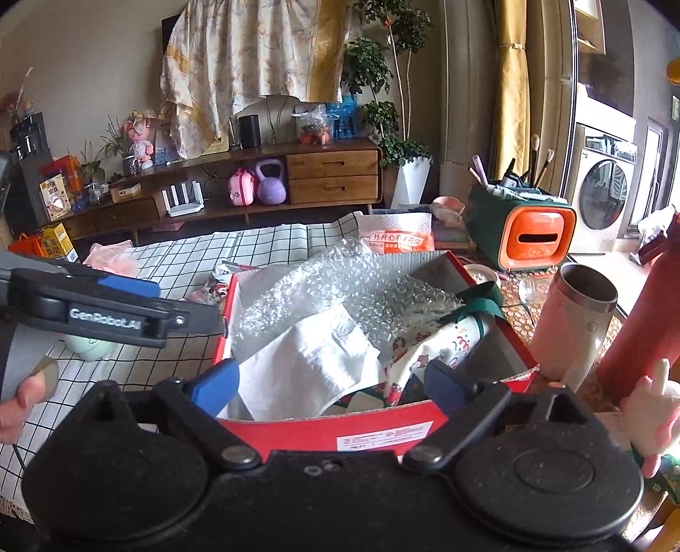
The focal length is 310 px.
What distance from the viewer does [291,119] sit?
5.921 feet

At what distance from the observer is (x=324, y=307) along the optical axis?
0.321 meters

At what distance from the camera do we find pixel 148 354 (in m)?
0.409

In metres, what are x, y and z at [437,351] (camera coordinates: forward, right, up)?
(0.253, 0.087, -0.052)

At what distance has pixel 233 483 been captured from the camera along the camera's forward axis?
48 millimetres

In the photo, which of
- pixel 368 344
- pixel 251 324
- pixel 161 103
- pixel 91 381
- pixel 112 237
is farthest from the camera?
pixel 112 237

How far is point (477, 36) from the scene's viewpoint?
113.2cm

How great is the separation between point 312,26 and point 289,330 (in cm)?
191.1

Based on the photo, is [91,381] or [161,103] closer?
[91,381]

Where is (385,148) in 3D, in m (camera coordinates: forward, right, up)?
(1.616, 0.284, 0.773)

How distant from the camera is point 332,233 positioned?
2.277ft

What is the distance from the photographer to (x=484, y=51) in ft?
3.848

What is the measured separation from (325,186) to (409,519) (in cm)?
178.8

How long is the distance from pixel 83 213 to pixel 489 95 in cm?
265.7

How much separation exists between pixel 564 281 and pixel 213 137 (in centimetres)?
196.4

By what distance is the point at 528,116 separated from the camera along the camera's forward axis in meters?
1.214

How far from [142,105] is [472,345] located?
2330mm

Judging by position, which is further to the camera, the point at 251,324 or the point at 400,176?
the point at 400,176

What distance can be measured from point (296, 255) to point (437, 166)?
155.2 centimetres

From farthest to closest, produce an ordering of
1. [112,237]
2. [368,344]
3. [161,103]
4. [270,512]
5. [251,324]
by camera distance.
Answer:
1. [112,237]
2. [161,103]
3. [251,324]
4. [368,344]
5. [270,512]

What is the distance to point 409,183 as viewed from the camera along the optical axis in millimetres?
1730

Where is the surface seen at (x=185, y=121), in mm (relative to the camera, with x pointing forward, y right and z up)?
(1603, -911, 1034)

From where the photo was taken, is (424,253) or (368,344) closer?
(368,344)
